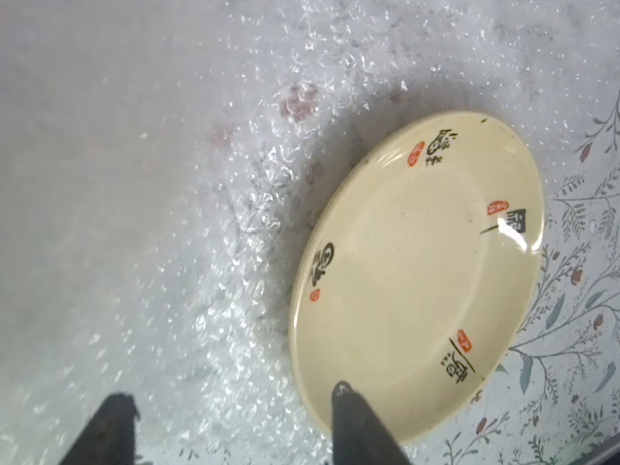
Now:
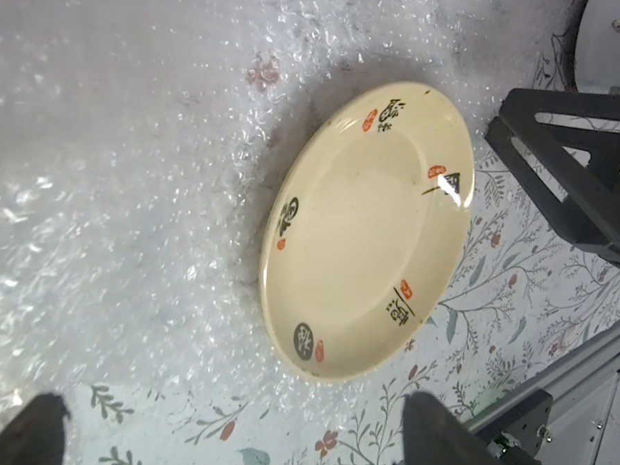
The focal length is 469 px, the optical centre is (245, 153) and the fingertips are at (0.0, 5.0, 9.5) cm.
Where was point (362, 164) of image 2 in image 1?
[408, 202]
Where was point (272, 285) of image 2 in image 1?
[303, 340]
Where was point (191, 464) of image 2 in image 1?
out of view
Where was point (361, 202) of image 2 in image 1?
[408, 244]
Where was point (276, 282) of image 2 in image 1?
[308, 337]
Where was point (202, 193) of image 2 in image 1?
[229, 237]
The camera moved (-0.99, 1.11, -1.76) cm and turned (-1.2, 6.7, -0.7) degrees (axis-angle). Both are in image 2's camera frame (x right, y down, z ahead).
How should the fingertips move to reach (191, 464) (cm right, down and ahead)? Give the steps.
Match in image 1: out of view, so can't triangulate
Estimated depth ~ 22.8 cm
Right of the camera ~ -2.6 cm
Down from the camera ~ 14.3 cm
Offset = (right, down, depth) - fingertips = (-2.6, 14.3, 22.8) - (0.0, 5.0, 9.5) = (-2.6, 9.3, 13.3) cm
Between the fingers? no
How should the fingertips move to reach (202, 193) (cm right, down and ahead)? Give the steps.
Match in image 1: (229, 237)
Lens distortion: small
Corrected for the turn = (229, 237) rotated by (1.2, -6.7, 0.7) degrees = (173, 227)
Disparity in y = 227 - 193 = 34 px
Pixels from centre = 227 - 153 = 74 px
Depth = (focal length * move down - pixels from centre * move ahead) / disparity = (469 * 1.11 - 74 * (-1.76)) / 34 = (520.59 - (-130.24)) / 34 = 650.83 / 34 = 19.1 cm
Right of the camera = (x - centre x) * depth / focal length = (202 - 245) * 19.1 / 469 = -1.8 cm
Down from the camera = (y - centre y) * depth / focal length = (193 - 153) * 19.1 / 469 = 1.6 cm
Offset = (right, down, depth) - fingertips = (-1.8, 1.6, 19.1) - (0.0, 5.0, 9.5) = (-1.8, -3.4, 9.6) cm
Between the fingers? no
